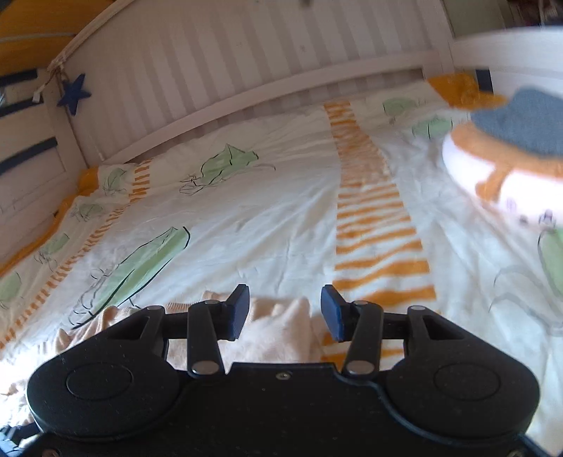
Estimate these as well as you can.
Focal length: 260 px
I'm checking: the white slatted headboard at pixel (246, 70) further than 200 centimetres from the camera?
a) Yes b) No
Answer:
b
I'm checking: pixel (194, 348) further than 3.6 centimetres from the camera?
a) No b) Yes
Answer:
b
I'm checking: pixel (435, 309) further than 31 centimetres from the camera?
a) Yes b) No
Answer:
b
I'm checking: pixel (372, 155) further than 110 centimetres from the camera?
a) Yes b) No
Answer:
b
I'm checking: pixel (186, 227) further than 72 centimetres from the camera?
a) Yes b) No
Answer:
b
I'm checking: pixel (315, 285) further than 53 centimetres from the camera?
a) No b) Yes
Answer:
a
